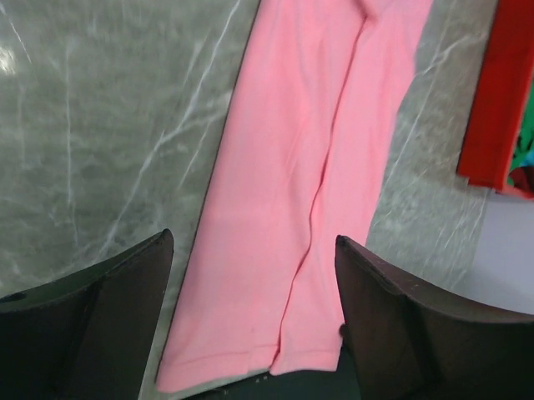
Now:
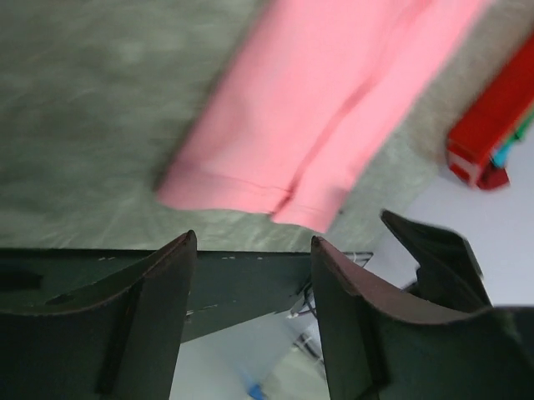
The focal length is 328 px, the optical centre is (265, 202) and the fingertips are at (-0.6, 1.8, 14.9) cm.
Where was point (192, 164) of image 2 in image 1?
[171, 360]
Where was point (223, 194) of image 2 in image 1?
[208, 369]
